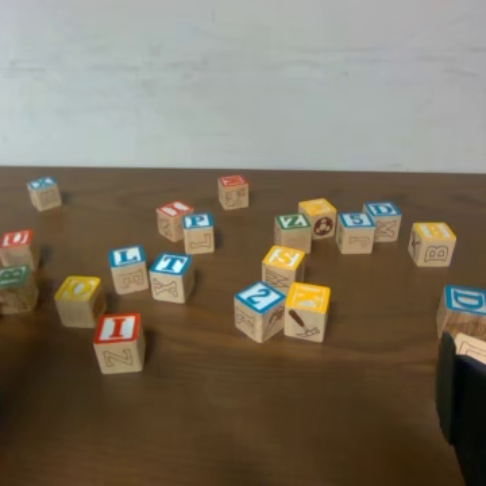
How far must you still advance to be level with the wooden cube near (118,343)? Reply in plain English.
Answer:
The fingertips would draw level with the wooden cube near (118,343) after a forward move of 172 mm.
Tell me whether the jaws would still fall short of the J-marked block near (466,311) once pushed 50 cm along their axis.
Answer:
Nope
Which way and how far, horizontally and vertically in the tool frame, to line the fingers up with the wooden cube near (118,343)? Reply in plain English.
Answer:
Aligning the claw with the wooden cube near (118,343) in the end effector's frame takes 67 mm to the left and 118 mm down.
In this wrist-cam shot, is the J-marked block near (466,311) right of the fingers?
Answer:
Yep
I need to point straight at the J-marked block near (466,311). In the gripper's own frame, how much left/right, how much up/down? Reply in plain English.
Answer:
To line the gripper up with the J-marked block near (466,311) in its own frame, it should move 180 mm to the right and 105 mm down.
